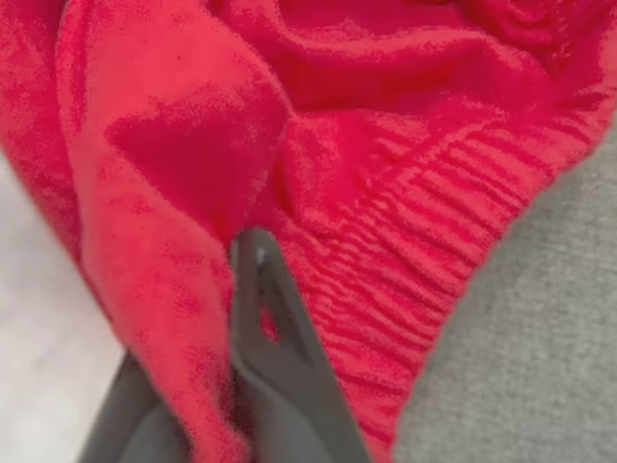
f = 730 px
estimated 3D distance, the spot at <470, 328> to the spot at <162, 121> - 0.06 m
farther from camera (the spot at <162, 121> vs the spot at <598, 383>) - The spot at <598, 383>
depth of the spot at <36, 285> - 0.09 m
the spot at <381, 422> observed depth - 0.11 m
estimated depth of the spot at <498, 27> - 0.13 m
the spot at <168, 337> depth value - 0.07 m
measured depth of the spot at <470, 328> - 0.12 m
